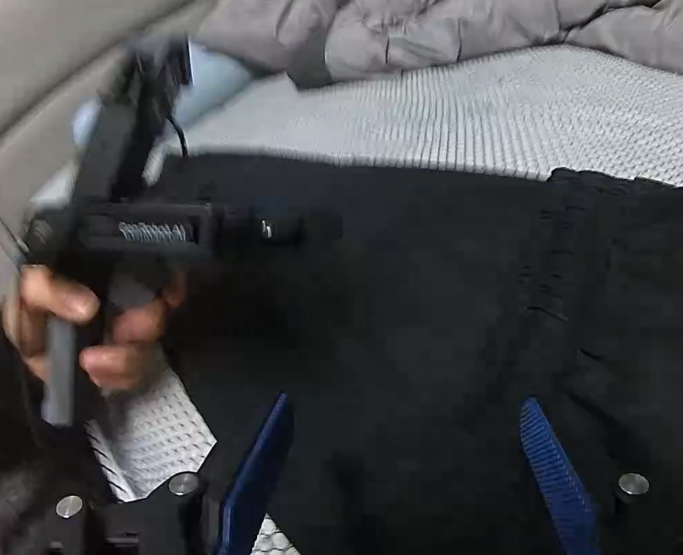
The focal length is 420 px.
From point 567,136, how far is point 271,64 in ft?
2.38

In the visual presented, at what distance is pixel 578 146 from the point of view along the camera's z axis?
1.074 feet

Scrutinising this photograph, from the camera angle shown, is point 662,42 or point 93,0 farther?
point 93,0

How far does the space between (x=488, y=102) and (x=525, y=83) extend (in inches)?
2.80

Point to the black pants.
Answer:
(455,316)

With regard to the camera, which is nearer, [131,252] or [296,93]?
[131,252]

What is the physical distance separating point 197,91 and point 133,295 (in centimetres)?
79.3

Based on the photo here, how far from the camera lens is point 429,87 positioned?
1.816 ft

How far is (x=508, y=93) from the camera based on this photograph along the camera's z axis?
460 mm

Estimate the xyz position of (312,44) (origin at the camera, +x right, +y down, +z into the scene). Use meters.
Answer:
(-0.070, -0.462, 0.758)

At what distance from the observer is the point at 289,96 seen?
73.0 centimetres

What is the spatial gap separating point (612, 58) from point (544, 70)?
0.344ft

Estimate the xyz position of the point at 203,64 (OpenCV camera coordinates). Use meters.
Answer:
(-0.328, -0.481, 0.852)

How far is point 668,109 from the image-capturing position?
328mm

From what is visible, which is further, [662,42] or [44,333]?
[662,42]

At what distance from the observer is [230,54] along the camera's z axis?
0.88m

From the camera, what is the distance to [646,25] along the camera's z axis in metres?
0.39

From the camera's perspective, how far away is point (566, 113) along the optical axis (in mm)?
376
